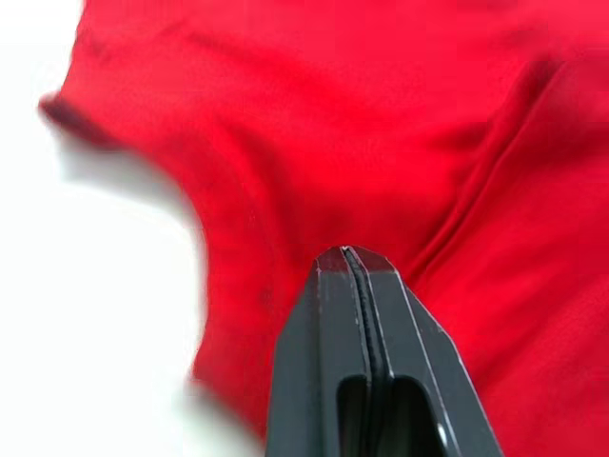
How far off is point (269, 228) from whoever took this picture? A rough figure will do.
11 cm

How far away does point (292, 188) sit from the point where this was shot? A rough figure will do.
11 cm

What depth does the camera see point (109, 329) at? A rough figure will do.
10 cm

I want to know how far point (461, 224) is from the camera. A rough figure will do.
10 cm

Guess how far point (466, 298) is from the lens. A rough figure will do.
9 cm

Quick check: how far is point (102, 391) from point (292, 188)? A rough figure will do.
7 cm

